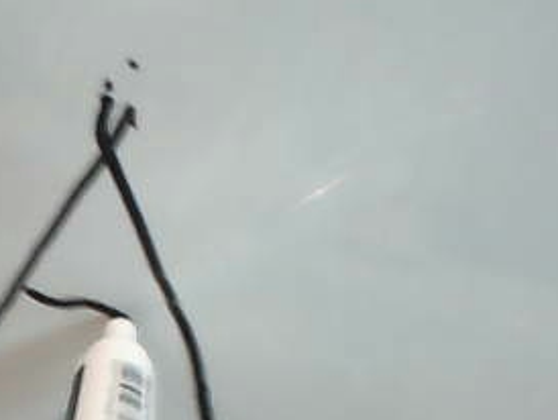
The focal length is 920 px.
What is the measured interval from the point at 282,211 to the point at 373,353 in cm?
3.3

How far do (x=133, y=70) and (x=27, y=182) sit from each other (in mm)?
37

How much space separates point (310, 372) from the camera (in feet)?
0.621

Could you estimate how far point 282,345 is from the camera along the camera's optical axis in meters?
0.189

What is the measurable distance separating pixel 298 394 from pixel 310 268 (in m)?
0.029

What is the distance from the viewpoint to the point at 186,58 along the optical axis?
174 millimetres

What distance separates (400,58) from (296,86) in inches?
0.75

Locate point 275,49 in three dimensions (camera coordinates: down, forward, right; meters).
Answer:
(-0.029, 0.168, -0.001)

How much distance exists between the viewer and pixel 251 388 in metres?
0.195

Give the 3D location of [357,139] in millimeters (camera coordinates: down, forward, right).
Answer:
(-13, 170, 14)

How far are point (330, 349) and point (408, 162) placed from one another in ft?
0.138

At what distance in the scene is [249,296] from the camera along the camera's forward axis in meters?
0.188

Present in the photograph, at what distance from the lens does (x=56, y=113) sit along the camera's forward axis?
7.37 inches

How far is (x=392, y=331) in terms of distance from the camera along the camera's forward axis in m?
0.180

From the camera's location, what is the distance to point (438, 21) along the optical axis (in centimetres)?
15.8

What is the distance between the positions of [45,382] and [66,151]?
59 millimetres

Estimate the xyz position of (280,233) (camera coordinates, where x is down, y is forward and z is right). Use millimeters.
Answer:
(5, 181, 0)

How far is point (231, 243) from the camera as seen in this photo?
18.5 centimetres
